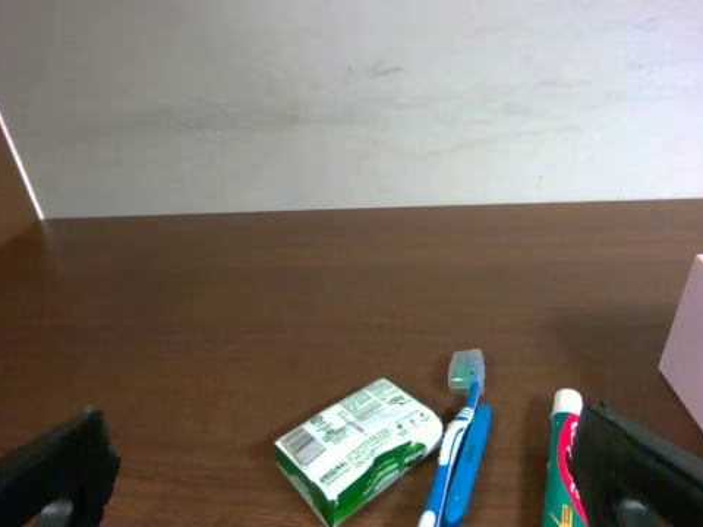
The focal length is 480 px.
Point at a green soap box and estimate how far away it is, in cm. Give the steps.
Location: (358, 448)
Edge pixels: (297, 490), (416, 400)
Apparent span = sqrt((416 - 297)**2 + (490 - 400)**2) = 149 px
Physical span ~ 8.6 cm
Depth = focal length * physical span / apparent span = 480 * 8.6 / 149 = 27.7 cm
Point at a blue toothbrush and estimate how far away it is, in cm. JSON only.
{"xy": [445, 472], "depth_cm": 25.7}
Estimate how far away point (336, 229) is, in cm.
58.6
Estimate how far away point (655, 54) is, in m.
0.51
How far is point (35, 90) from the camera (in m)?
0.62
